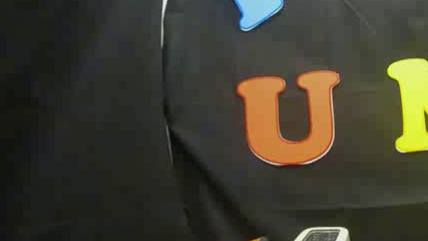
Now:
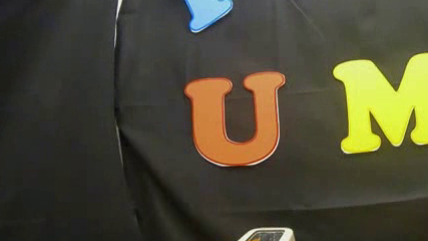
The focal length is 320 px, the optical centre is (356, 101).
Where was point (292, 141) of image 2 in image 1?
[346, 139]
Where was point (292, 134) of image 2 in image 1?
[346, 132]
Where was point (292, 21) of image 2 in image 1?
[344, 19]
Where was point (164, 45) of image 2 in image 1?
[214, 44]
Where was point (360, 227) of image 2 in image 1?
[412, 225]
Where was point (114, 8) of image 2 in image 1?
[159, 7]
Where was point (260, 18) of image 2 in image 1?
[311, 16]
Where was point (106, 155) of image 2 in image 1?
[156, 154]
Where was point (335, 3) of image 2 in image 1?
[387, 1]
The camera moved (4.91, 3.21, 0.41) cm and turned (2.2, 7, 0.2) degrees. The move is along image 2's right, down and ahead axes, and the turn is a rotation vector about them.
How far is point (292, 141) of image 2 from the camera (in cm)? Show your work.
Match in image 1: (346, 139)
Lens distortion: too large to triangulate
Depth by eye ≈ 88.8 cm
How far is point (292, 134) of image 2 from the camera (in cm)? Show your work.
Match in image 1: (346, 132)
Lens distortion: too large to triangulate
Depth by eye ≈ 89.2 cm
